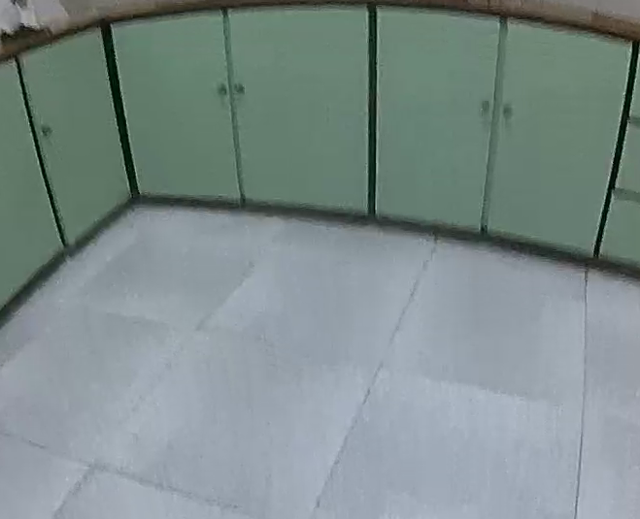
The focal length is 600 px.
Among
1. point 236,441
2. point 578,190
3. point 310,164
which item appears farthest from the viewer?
point 310,164

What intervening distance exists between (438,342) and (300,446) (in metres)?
0.483

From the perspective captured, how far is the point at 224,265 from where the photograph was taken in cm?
185.2

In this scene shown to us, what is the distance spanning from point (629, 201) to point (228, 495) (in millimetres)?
1405

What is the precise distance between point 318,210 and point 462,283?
602 mm

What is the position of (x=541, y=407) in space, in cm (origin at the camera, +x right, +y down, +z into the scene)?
(50.8, 31.9, 126.7)

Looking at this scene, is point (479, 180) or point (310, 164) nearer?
point (479, 180)

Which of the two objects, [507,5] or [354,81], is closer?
[507,5]

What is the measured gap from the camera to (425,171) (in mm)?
1850

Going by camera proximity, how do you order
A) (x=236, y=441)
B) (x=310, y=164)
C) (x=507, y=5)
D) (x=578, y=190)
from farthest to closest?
(x=310, y=164)
(x=578, y=190)
(x=507, y=5)
(x=236, y=441)

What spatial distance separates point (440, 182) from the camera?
185.5 centimetres

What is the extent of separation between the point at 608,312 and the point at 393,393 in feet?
2.450

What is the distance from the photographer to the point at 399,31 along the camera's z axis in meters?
1.659

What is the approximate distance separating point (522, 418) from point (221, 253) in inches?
42.74

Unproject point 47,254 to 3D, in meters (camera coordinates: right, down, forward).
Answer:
(-0.894, -0.060, 1.843)

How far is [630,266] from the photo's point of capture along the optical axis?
1730mm

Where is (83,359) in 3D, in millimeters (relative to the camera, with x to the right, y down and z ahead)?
(-630, 239, 1487)

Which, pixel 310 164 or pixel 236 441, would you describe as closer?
pixel 236 441

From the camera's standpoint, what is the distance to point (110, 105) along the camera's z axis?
206.0 centimetres

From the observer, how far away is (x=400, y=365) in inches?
55.52

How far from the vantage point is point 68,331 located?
1.602m

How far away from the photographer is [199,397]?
1.335 m

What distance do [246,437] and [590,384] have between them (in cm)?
83.5
